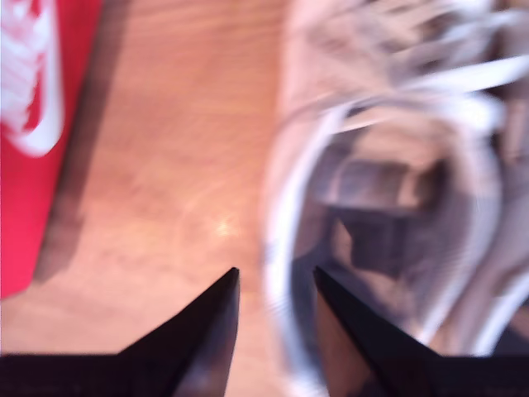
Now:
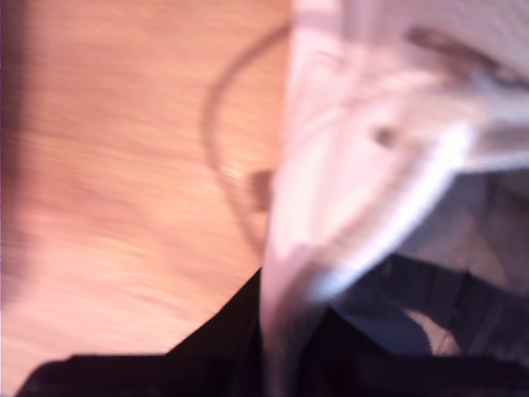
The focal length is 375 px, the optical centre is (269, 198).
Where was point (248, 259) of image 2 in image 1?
[245, 237]
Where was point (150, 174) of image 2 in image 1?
[182, 175]
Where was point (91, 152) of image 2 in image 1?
[143, 159]
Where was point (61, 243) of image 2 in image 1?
[109, 225]
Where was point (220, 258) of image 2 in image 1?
[225, 236]
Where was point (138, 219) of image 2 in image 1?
[169, 207]
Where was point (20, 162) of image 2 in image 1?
[89, 165]
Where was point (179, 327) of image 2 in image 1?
[190, 292]
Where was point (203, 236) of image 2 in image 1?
[215, 220]
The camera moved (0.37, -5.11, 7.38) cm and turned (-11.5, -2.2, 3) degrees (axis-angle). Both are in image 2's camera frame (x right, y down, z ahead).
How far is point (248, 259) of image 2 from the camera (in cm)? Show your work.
Same point in image 1: (245, 237)
Lens distortion: small
Without the rotation = (245, 237) rotated by (11.5, 2.2, -3) degrees = (260, 162)
Parallax in y = 162 - 259 = -97 px
Pixels from centre = 162 - 198 = -36 px
Depth = (focal length * move down - pixels from centre * move ahead) / parallax = (375 * (-5.11) - (-36) * 7.38) / (-97) = (-1916.25 - (-265.68)) / (-97) = -1650.57 / (-97) = 17.0 cm
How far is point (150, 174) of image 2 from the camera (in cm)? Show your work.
Same point in image 1: (182, 175)
Lens distortion: small
Without the rotation = (182, 175) rotated by (11.5, 2.2, -3) degrees = (191, 102)
Parallax in y = 102 - 174 = -72 px
Pixels from centre = 102 - 198 = -96 px
Depth = (focal length * move down - pixels from centre * move ahead) / parallax = (375 * (-5.11) - (-96) * 7.38) / (-72) = (-1916.25 - (-708.48)) / (-72) = -1207.77 / (-72) = 16.8 cm
